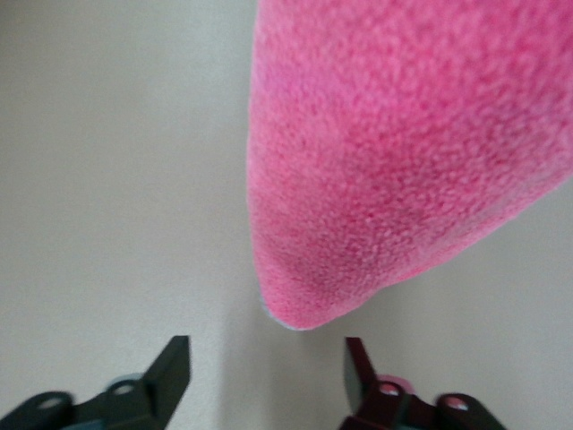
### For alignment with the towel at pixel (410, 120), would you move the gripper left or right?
right

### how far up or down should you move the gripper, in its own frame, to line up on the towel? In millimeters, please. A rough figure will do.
up: 93 mm

